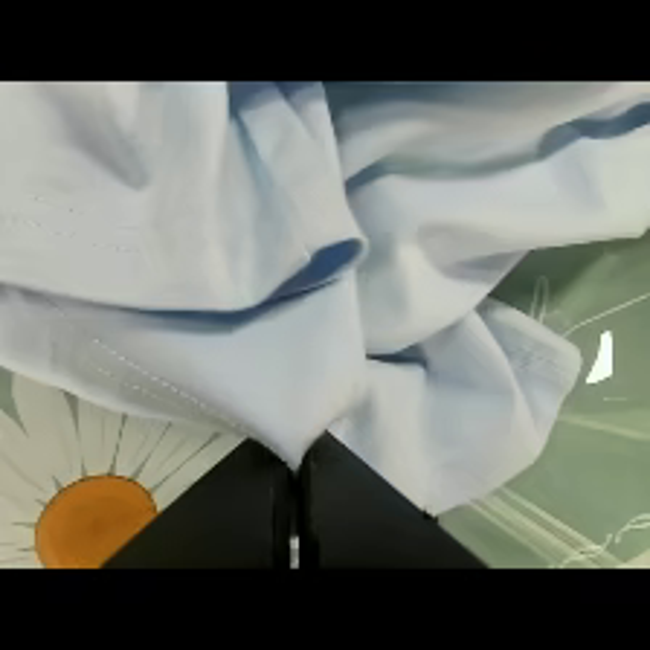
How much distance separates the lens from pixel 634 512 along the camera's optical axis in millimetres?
329

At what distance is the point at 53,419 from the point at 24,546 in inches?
1.66

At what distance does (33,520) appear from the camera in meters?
0.212

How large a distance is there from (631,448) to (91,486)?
23.7 centimetres

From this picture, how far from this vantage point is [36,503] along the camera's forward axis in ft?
0.693

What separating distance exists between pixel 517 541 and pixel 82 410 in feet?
0.651

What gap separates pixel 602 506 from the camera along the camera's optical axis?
320 millimetres

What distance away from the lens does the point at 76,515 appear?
0.710 ft

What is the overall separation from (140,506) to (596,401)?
196 millimetres

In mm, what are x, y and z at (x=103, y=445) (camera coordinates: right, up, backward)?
(-61, -34, -214)

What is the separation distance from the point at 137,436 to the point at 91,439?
14 millimetres

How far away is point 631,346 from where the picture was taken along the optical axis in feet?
0.979

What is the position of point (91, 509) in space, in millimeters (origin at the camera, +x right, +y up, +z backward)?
(-66, -54, -217)

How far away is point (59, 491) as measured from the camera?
0.699ft

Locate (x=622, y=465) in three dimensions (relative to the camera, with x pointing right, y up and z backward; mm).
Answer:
(146, -59, -318)

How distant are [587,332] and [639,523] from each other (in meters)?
0.110

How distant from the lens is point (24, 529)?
212mm

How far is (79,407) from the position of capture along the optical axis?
0.207 meters
